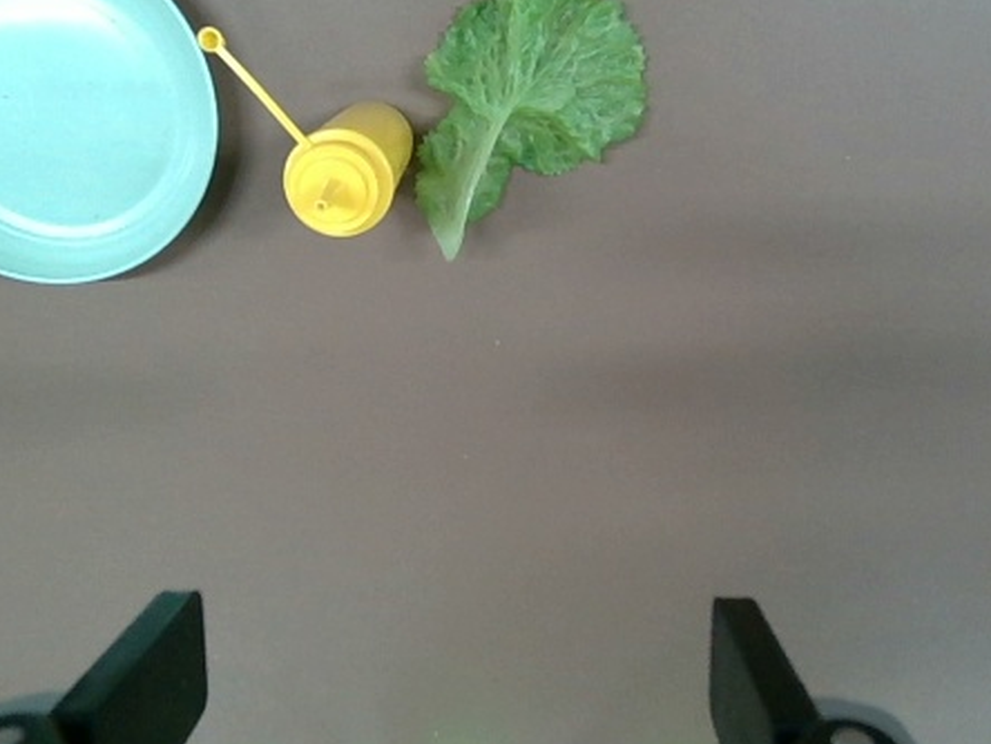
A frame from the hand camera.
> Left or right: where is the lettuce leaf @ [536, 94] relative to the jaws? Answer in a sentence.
To reach the lettuce leaf @ [536, 94], the hand has to go right.
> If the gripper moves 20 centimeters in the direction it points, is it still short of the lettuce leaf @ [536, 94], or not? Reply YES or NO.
YES
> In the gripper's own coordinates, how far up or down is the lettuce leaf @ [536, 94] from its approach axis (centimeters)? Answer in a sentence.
The up/down offset of the lettuce leaf @ [536, 94] from the tool axis, in the end effector's frame, is 13.8 centimeters up.
